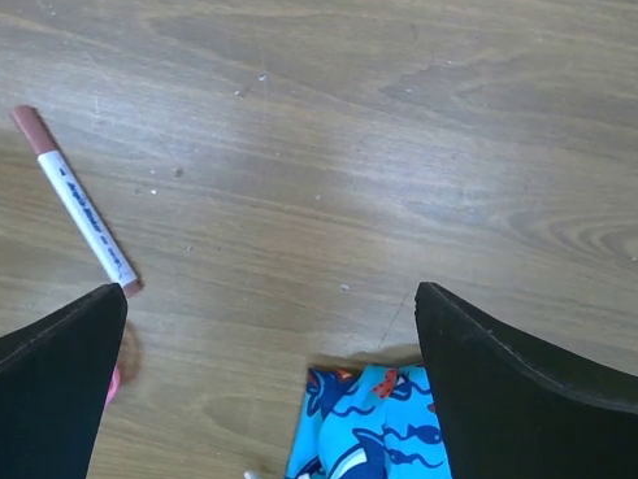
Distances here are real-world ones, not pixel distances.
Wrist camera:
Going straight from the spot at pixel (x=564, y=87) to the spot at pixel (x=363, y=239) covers 13.5 cm.
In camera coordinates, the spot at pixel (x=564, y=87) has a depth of 27.8 cm.
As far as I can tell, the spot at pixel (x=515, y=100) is 27.9 cm from the camera.
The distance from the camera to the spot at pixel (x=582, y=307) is 29.3 cm.
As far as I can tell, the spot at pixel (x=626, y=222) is 28.7 cm from the camera.
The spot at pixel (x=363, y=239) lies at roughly 28.9 cm from the camera.
